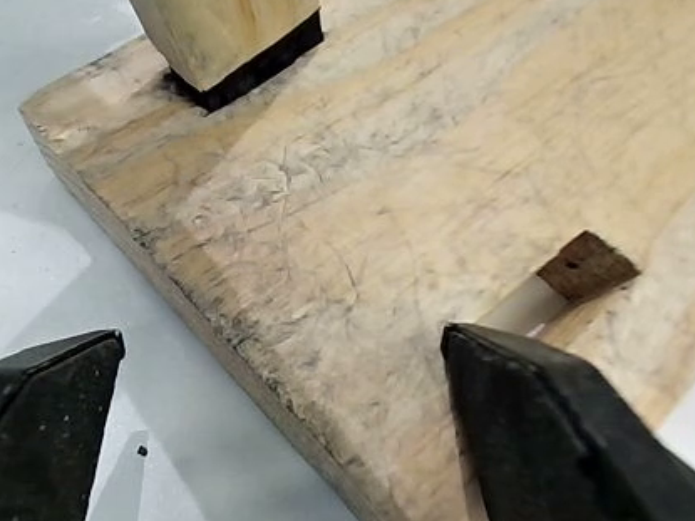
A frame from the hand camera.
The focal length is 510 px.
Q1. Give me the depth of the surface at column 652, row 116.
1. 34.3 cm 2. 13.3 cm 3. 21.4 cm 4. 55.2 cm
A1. 2

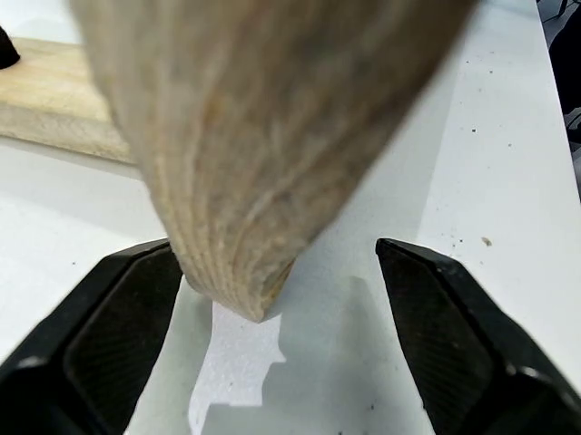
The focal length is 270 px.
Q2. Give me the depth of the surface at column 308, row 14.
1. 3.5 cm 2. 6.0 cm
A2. 1

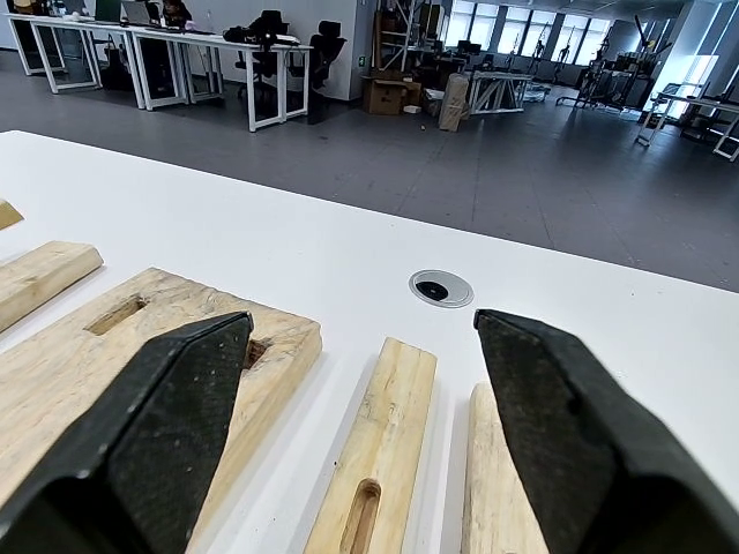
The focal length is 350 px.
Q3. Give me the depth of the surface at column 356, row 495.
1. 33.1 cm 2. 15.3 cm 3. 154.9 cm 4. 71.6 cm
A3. 2

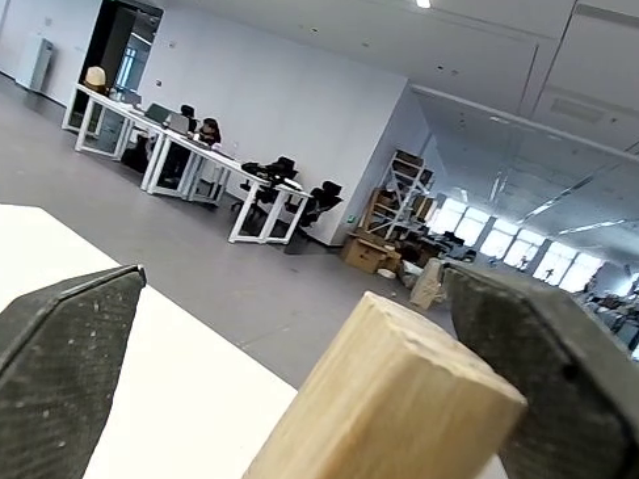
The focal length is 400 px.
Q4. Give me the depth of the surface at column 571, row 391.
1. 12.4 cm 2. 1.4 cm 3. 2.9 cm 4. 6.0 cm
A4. 4

